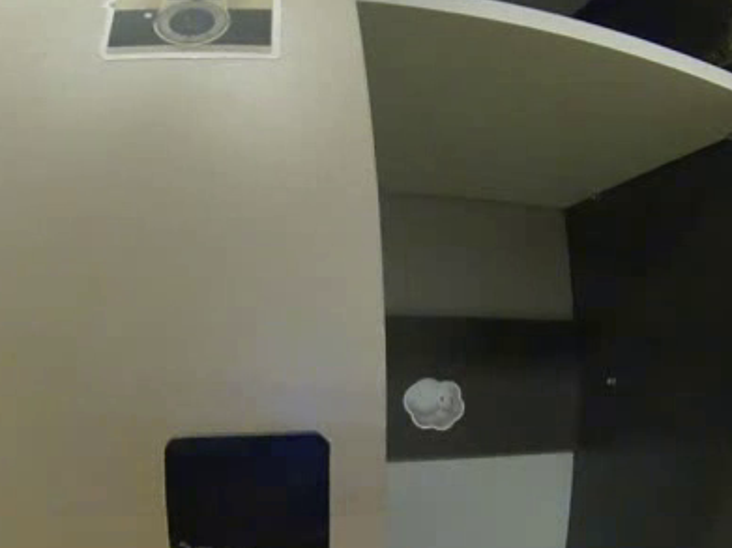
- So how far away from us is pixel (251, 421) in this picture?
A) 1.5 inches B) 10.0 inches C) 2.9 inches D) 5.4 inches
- D
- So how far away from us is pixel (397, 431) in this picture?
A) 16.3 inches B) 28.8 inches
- A
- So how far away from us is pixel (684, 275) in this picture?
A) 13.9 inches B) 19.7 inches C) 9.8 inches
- A
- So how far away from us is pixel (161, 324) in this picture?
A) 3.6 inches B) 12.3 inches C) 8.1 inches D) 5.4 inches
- D
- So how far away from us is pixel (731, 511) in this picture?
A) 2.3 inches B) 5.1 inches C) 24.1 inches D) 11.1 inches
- D
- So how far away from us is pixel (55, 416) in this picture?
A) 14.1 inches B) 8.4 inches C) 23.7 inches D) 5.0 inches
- D
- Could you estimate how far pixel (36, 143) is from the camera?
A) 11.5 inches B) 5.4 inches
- B
